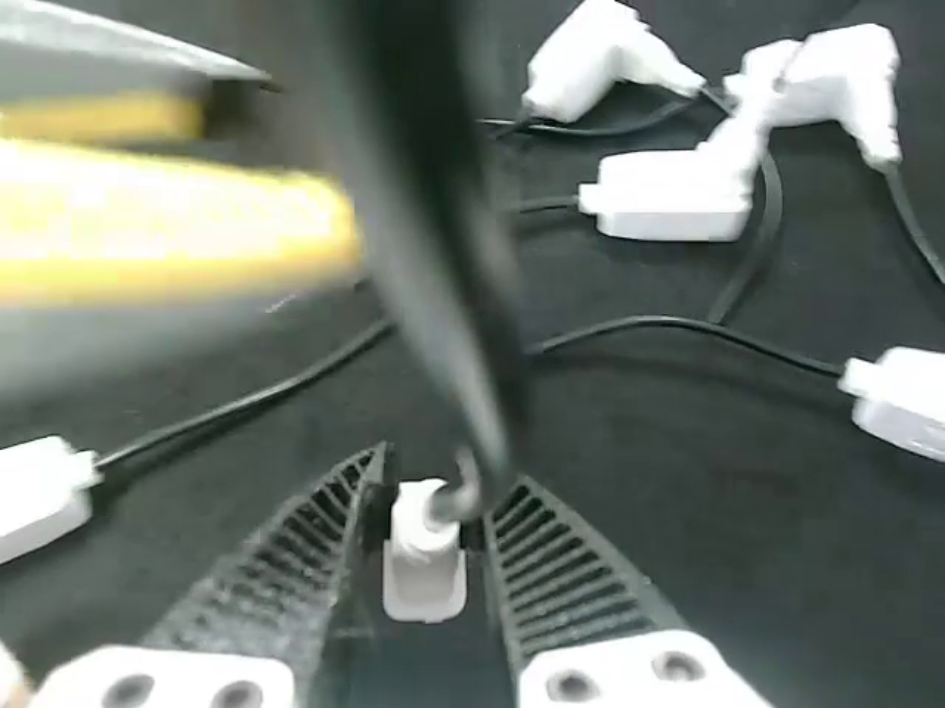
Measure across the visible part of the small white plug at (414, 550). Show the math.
True size ≈ 1.5 cm
Opposite edges: (383, 550), (465, 550)
Apparent size = 465 - 383 = 82 px
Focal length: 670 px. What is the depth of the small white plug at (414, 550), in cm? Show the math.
Distance = focal length × true size / apparent size = 670 × 1.5 / 82 = 12.3 cm
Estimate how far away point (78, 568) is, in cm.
20.7
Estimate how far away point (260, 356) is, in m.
0.236
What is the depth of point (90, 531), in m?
0.212
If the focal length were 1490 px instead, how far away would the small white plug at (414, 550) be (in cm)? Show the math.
Distance = focal length × true size / apparent size = 1490 × 1.5 / 82 = 27.3 cm
